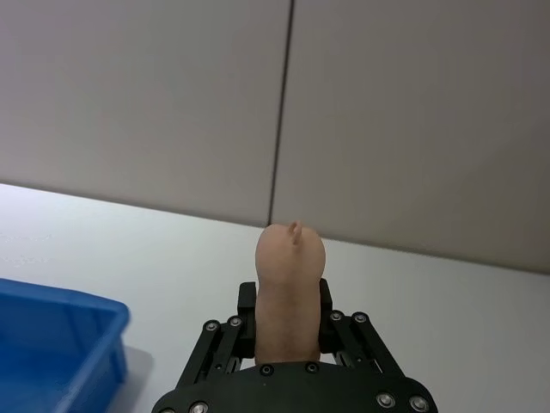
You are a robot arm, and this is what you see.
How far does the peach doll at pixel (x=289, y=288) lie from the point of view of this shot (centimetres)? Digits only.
14.6
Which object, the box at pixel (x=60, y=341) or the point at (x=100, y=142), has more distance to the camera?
point at (x=100, y=142)
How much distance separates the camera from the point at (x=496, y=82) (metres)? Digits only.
0.349
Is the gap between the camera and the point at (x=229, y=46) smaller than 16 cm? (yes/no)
no
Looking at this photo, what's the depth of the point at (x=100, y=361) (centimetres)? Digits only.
22.7
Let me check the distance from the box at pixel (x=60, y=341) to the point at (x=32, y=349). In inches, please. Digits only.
1.4
